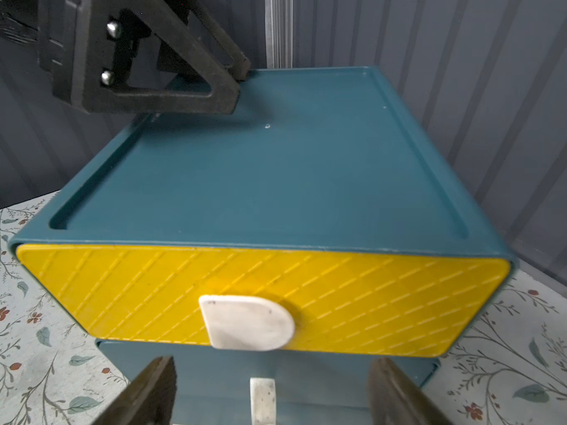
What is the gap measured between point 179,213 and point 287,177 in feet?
0.167

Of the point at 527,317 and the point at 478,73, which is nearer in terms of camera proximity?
the point at 527,317

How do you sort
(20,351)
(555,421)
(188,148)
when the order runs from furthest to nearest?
(20,351) > (555,421) > (188,148)

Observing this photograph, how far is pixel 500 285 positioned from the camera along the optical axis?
104mm

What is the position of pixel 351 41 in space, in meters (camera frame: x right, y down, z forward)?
(0.123, -0.290, 0.512)

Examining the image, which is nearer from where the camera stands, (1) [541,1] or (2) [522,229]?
(1) [541,1]

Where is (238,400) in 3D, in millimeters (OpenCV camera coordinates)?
(-32, 124, 196)

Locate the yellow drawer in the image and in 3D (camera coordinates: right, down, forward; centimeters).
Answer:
(340, 288), at (2.2, 2.8, 11.0)

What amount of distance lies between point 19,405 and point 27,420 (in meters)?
0.020

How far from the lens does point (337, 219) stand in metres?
0.110

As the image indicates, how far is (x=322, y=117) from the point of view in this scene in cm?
17.5

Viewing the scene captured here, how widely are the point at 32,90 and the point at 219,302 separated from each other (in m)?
0.565

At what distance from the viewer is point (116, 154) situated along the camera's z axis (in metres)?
0.146

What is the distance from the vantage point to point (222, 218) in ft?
0.364

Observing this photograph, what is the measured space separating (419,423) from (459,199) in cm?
7.9

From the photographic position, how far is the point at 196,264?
10.5 centimetres

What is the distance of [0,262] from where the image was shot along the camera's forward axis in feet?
1.278

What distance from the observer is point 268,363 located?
154 millimetres
